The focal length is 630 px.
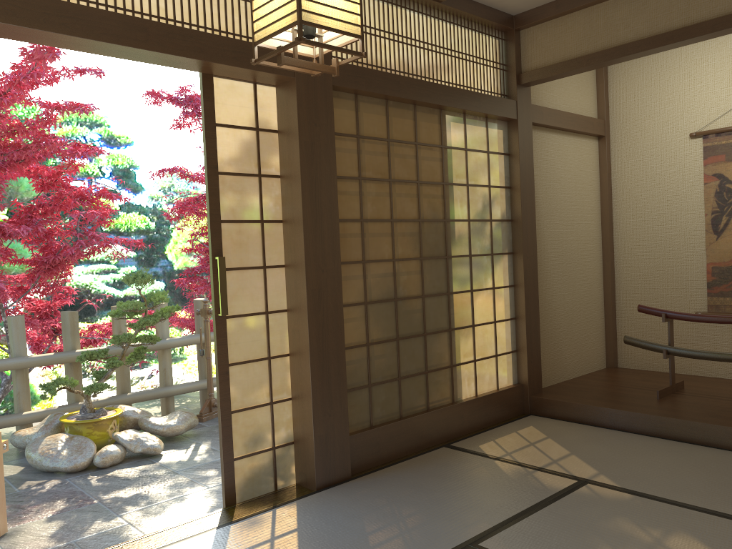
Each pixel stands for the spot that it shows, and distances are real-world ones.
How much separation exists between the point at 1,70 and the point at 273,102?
6.45 metres

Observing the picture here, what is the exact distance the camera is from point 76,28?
2.63 meters

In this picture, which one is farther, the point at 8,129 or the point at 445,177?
the point at 8,129

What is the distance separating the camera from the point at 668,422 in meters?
4.07

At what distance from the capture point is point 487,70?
4642 mm

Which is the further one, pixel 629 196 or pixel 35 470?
pixel 629 196

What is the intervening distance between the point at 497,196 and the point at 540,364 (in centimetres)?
135

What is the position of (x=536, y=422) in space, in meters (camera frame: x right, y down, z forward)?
(1.23, 1.06, 4.57)

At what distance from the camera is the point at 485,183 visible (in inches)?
182

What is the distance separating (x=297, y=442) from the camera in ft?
11.6

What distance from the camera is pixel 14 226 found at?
18.4ft

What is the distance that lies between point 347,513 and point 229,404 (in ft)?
2.68

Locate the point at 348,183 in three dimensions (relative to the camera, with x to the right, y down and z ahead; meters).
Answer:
(-0.10, -0.54, 3.74)

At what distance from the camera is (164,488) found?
12.7ft

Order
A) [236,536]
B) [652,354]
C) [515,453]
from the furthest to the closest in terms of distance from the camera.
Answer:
[652,354] > [515,453] > [236,536]

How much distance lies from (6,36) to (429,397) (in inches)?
120

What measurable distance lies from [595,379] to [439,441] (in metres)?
1.84

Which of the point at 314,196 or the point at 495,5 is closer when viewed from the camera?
the point at 314,196

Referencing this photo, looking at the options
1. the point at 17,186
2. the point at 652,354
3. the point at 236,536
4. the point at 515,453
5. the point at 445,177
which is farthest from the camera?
the point at 17,186

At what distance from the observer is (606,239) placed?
571cm

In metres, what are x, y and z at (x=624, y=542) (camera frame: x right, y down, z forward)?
(1.09, 1.13, 2.67)

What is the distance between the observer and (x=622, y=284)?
18.7 feet

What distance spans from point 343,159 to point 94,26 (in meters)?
1.50
